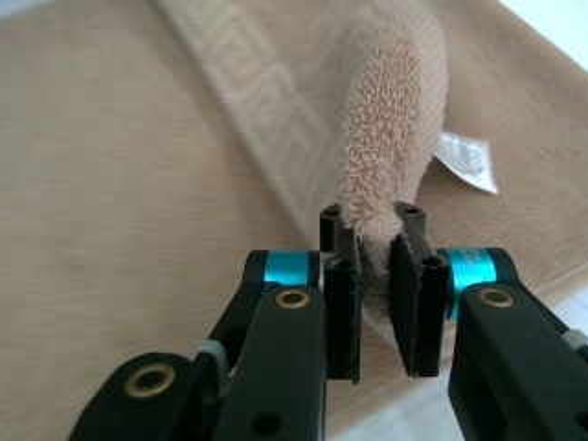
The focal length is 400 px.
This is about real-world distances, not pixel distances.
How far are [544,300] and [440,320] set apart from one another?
11.0 centimetres

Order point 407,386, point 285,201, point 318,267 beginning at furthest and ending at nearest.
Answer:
point 285,201, point 407,386, point 318,267

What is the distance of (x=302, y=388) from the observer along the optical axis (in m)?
0.052

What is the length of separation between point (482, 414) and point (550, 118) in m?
0.191

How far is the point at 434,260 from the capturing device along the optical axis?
7.8 centimetres

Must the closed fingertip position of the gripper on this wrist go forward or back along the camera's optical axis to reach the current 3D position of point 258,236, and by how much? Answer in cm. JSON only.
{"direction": "forward", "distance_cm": 8.0}

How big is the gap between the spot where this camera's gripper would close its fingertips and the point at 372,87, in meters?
0.054

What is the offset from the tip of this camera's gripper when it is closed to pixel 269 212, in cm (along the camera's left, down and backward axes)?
(3.0, -1.0, -8.5)

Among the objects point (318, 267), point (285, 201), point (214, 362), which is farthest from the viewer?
point (285, 201)

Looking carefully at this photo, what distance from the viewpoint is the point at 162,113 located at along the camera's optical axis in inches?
9.50

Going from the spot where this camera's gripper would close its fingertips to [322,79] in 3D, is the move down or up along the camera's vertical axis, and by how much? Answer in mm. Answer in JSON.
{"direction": "up", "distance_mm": 82}

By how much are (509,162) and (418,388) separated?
0.119 m

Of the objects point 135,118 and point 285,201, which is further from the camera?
point 135,118

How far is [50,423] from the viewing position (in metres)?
0.165

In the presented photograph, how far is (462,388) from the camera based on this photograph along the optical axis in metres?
0.070

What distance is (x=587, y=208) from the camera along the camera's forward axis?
0.173 metres

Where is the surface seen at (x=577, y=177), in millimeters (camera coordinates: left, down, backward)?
(-136, -21, -181)

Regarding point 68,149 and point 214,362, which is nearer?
point 214,362

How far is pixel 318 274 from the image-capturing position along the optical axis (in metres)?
0.084

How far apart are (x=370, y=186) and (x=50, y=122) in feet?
0.744

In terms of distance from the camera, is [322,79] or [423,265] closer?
[423,265]

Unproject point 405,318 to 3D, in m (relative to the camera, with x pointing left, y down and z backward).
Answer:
(-0.023, 0.021, -0.082)

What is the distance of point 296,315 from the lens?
0.217 ft

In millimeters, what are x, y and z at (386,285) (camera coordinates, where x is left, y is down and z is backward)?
(-23, 16, -96)

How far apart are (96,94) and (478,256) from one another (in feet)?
0.833

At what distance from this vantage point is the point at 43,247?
207mm

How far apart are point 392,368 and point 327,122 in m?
0.118
